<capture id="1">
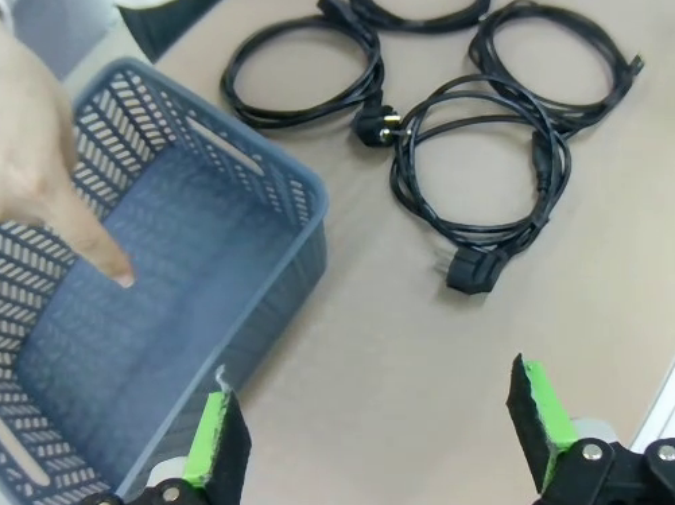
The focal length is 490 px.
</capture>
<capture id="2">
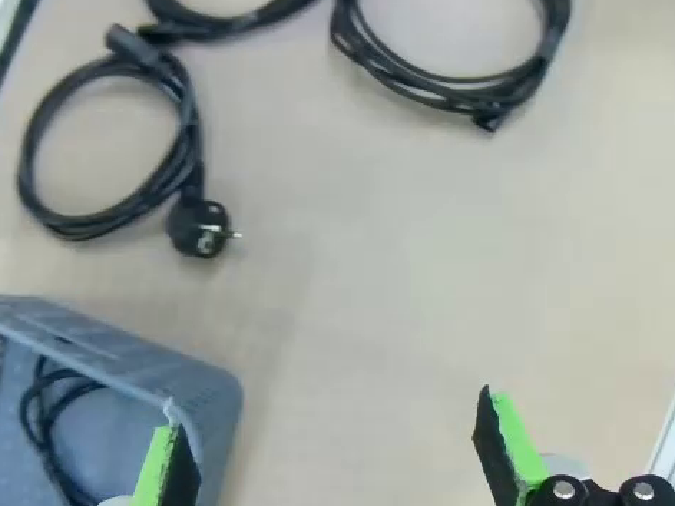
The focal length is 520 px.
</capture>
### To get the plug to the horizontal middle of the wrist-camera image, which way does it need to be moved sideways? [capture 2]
right

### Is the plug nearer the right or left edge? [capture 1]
right

